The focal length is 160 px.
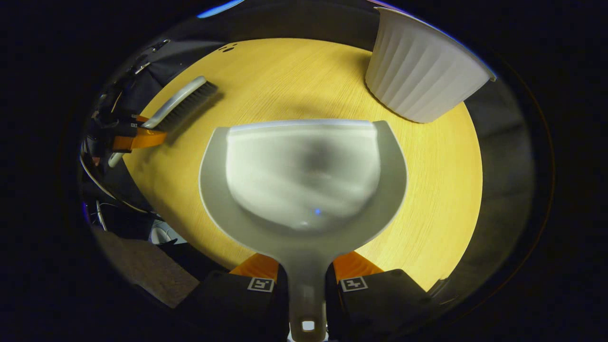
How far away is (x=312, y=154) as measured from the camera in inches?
6.72

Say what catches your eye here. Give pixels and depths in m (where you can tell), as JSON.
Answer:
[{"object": "white ribbed garbage bin", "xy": [422, 71]}, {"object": "table", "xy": [442, 156]}, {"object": "grey dustpan", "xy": [304, 180], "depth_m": 0.165}]

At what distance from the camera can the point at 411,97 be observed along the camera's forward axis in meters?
0.155

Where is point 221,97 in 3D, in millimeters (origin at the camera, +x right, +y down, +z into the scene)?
(-166, -174, 230)

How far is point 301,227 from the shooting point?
0.484 feet

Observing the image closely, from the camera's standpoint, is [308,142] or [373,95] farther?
[373,95]

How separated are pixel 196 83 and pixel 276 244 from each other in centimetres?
26.7

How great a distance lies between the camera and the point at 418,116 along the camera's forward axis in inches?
7.22

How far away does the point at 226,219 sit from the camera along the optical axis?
0.122m

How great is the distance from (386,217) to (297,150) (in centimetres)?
12.4

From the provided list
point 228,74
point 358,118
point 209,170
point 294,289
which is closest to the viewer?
point 294,289

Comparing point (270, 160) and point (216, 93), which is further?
point (216, 93)

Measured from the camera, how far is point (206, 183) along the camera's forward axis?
0.132m

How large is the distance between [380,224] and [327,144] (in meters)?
0.112

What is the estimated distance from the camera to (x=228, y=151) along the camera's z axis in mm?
175

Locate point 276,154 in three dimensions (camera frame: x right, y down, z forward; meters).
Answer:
(-0.033, -0.027, 0.172)

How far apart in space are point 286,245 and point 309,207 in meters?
0.052

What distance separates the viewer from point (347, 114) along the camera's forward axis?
0.209 metres
